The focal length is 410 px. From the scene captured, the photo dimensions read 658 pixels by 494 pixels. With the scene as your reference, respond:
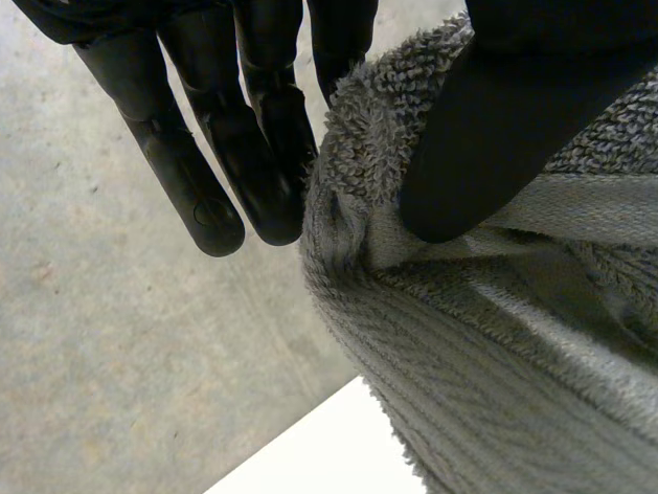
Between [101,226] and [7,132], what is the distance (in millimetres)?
181

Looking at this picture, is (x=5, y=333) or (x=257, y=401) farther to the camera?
(x=257, y=401)

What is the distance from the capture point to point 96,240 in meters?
0.614

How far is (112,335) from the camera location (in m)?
0.607

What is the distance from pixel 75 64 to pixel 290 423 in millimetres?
671

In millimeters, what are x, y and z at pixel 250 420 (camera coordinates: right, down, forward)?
(-129, 285, 671)

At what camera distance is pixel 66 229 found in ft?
1.966

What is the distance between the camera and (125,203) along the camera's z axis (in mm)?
635

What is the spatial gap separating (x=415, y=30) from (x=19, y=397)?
3.218 ft

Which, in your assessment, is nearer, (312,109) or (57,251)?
(57,251)

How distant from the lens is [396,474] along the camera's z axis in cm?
44.2

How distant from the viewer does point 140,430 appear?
1.990 ft

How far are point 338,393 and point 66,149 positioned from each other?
58.9 centimetres

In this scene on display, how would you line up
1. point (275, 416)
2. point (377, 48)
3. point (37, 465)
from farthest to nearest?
point (377, 48) > point (275, 416) > point (37, 465)

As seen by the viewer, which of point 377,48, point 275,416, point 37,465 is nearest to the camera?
point 37,465

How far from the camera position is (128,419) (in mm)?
602

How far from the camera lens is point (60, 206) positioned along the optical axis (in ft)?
1.968

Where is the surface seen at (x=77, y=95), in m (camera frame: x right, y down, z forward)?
(-0.386, -0.232, 0.626)

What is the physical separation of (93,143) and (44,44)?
16.3 centimetres

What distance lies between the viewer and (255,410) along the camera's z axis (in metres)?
0.676

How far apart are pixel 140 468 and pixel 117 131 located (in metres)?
0.515

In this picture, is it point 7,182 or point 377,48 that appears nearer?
point 7,182

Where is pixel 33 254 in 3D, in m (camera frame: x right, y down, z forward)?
(-0.421, 0.011, 0.580)
